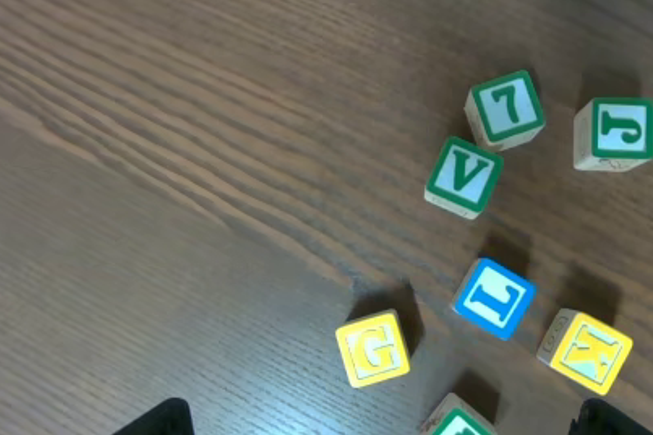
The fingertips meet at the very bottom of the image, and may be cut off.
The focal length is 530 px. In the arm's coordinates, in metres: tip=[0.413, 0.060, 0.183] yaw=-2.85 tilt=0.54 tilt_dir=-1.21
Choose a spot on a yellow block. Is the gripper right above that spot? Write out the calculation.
Yellow block: at (371, 346)
Where the gripper would land: (387, 342)
Gap right in the picture ~ -0.008 m
Gap up in the picture ~ -0.002 m
Picture right, in the arm's axes = (cos(yaw), sin(yaw)) = (cos(-2.85), sin(-2.85)) = (-0.958, -0.287)
Picture up, in the arm's axes = (-sin(yaw), cos(yaw)) = (0.287, -0.958)
Move = gap right * picture right + gap up * picture up = -0.008 * (-0.958, -0.287) + (-0.002) * (0.287, -0.958) = (0.007, 0.004) m
New position = tip + move = (0.413, 0.060) + (0.007, 0.004) = (0.420, 0.064) m
Length of the move = sqrt(0.007**2 + 0.004**2) = 0.008 m
Lined up (within 0.02 m)? 0.008 < 0.02, so yes
